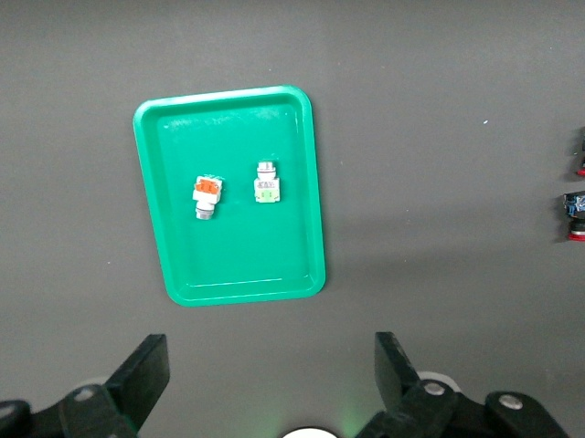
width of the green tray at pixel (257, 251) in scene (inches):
10.4
